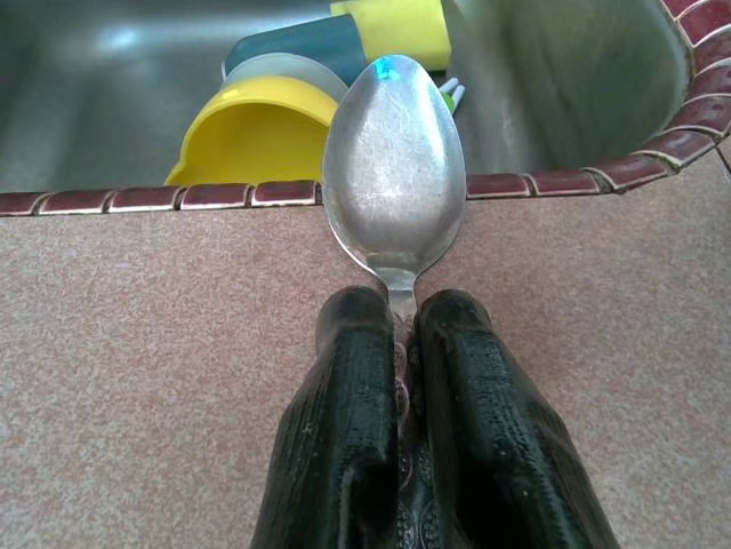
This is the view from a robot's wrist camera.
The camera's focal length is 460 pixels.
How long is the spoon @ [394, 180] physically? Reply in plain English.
The longest measurement of the spoon @ [394, 180] is around 2.6 in.

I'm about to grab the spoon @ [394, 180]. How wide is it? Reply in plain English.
The span of the spoon @ [394, 180] from edge to edge is 1.5 in.

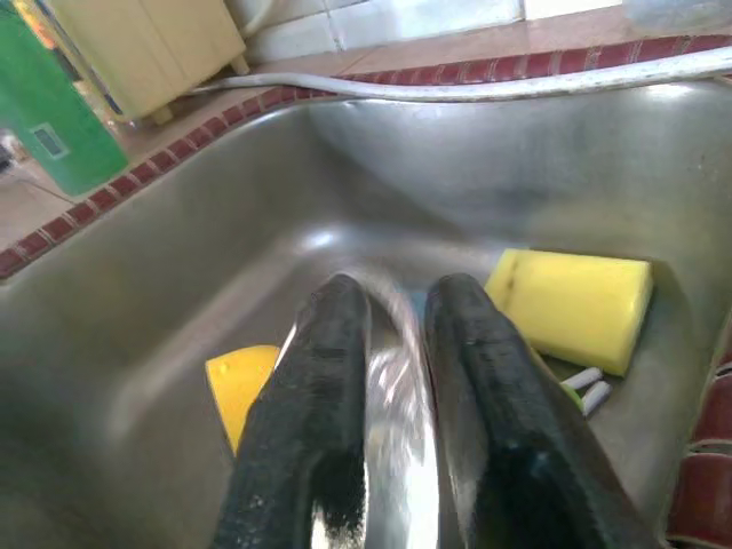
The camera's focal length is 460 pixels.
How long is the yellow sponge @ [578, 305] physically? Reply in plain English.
The longest measurement of the yellow sponge @ [578, 305] is around 3.6 in.

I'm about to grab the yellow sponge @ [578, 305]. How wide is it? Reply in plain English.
The span of the yellow sponge @ [578, 305] from edge to edge is 2.5 in.

